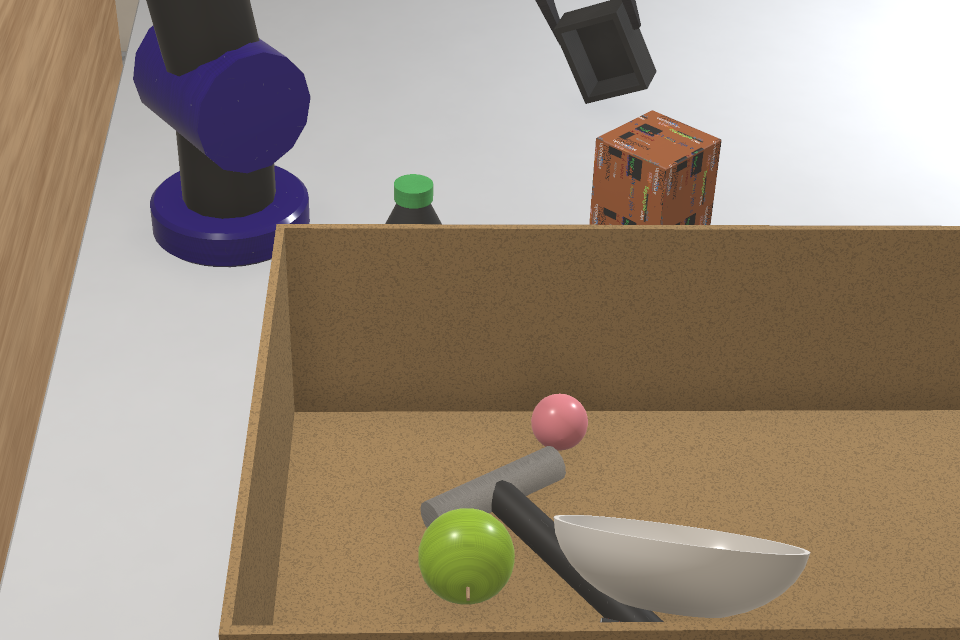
Q1. Give me the depth of the bowl at 678,565.
[A] 88.6 cm
[B] 126.7 cm
[C] 181.2 cm
A1. [A]

Q2. The tray at 604,51 — depth?
[A] 161.6 cm
[B] 38.3 cm
[C] 100.0 cm
[D] 61.9 cm
A2. [A]

Q3. From where the camera stands, is the hammer at 530,521 or the spot at 610,623 closer?
[A] the hammer at 530,521
[B] the spot at 610,623
A3. [B]

